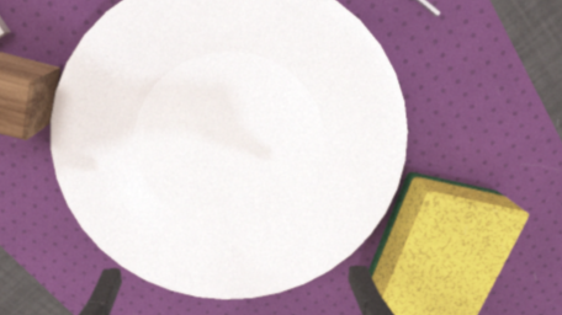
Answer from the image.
Question: How far is the block at (8, 95) from the end effector fingertips? Reply in plain English.
Answer: About 12.8 centimeters.

Question: Is the pointing axis of your fingers within 5 centimeters of the sponge at (444, 252)? (Y/N)
Answer: N.

Question: Please report the distance between the fingertips and the plate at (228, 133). Reply in plain English.
Answer: My estimate: 8.3 centimeters.

Question: Checking alignment with the spot at pixel (372, 251): does the arm go left or right? Reply in plain English.
Answer: My answer: right.

Question: would 5 centimeters of forward travel leave the gripper short of the spot at pixel (372, 251)
(Y/N)
Answer: Y.

Question: In the direction the gripper is pointing, how far off is the sponge at (444, 252)? Reply in plain English.
Answer: It's 5.7 centimeters.

